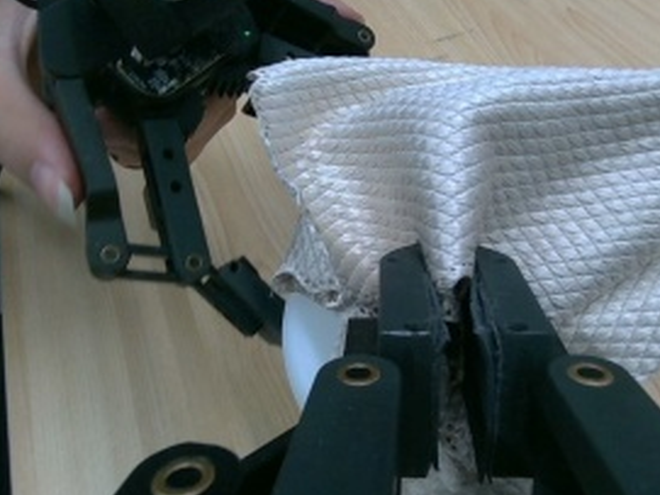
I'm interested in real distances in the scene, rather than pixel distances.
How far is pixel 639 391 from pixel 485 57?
0.349 m

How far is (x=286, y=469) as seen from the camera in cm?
5.5

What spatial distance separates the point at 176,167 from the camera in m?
0.165

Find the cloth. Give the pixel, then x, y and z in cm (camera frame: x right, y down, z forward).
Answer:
(563, 169), at (4.7, -1.6, 10.2)

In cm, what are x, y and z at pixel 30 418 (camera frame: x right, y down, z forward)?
(-13.3, 7.7, 25.3)

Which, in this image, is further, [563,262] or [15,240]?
[15,240]

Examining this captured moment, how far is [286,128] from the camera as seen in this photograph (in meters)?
0.109

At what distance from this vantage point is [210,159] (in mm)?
341

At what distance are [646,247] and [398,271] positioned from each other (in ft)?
0.187

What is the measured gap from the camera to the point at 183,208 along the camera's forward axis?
0.164 m

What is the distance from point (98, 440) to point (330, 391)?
0.211 m

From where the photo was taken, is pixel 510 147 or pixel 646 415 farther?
pixel 510 147

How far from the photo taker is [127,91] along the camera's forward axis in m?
0.160

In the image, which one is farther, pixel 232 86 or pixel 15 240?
pixel 15 240

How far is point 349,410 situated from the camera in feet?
0.207

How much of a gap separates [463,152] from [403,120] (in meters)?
0.013

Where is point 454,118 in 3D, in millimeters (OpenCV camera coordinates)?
(22, -23, 93)

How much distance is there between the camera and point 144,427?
0.790ft
